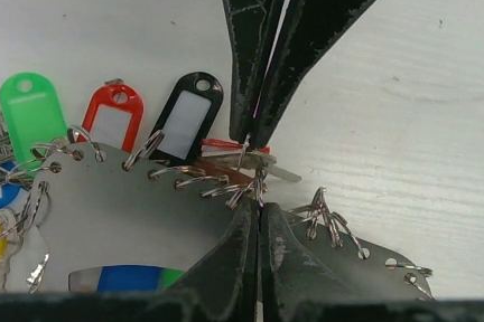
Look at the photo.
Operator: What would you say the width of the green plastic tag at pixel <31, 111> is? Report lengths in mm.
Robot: It's about 22 mm across.
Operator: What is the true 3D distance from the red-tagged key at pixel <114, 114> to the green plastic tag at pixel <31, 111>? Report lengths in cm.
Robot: About 3.5 cm.
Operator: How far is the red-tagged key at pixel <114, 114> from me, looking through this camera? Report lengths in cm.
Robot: Around 18.7 cm.
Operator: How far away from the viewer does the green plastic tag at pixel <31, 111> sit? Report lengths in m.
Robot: 0.184 m from the camera.
